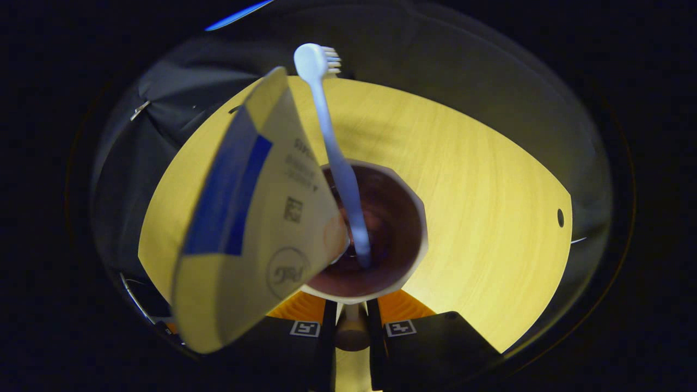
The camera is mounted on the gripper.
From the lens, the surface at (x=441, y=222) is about 214 mm away.
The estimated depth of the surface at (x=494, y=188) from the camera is 224 mm.
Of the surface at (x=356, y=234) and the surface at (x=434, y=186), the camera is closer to the surface at (x=356, y=234).
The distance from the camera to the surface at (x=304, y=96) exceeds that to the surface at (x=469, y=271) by 133 mm.
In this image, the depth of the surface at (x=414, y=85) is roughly 265 mm.
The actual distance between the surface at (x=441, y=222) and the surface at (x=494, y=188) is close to 139 mm.
